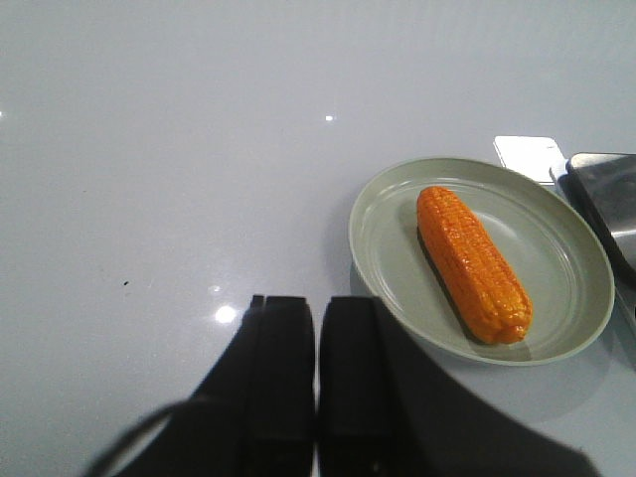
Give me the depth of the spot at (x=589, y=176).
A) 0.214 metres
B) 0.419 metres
B)
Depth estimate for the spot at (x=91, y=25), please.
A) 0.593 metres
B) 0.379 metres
A)
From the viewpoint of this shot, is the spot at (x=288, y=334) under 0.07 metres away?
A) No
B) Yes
A)
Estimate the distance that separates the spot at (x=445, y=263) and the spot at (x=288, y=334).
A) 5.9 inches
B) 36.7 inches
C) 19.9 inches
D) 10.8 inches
D)
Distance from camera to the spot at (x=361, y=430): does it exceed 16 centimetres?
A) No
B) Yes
A)
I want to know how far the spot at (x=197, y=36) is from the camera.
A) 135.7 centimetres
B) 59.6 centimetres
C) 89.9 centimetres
B)
